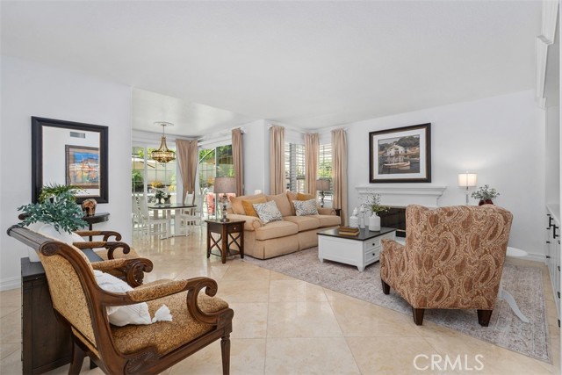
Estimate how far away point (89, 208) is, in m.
3.295
